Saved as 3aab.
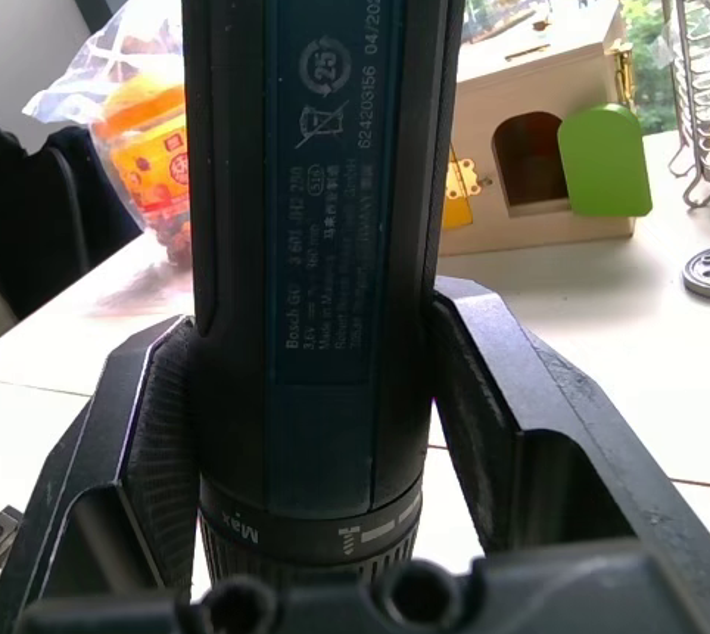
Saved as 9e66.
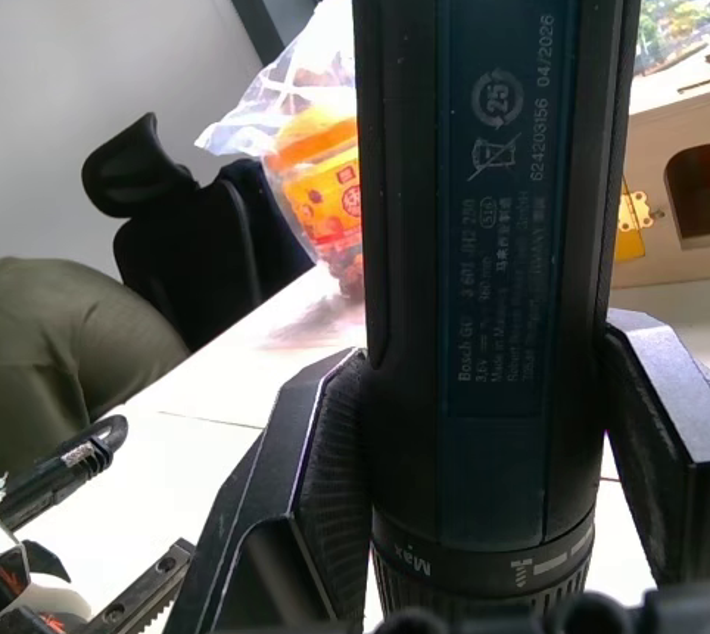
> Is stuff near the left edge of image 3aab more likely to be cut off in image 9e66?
No
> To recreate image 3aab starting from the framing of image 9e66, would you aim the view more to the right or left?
Right
